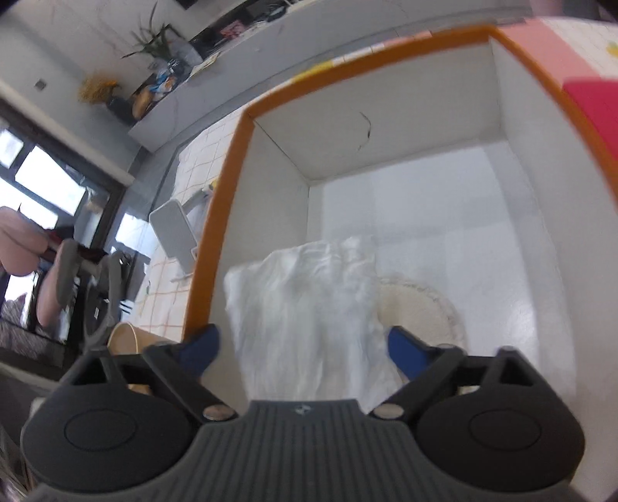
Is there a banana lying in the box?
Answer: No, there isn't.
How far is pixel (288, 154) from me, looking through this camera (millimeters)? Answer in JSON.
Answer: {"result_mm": 263}
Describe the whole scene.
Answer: A dark gripper with blue-tipped fingers reaches into a white box with an orange-brown rim. Inside the box are a crumpled white item and a round, pale, flat object. The box sits on a surface with a grid-patterned covering, with chairs, a bright window and a plant in the background.
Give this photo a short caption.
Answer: Gripper reaching into a white box
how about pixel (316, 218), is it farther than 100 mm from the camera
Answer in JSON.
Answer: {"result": true}
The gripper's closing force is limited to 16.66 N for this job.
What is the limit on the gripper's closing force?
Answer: 16.66 N
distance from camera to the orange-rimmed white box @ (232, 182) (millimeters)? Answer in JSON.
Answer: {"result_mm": 197}
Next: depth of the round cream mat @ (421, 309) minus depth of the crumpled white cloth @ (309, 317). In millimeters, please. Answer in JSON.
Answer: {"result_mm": 58}
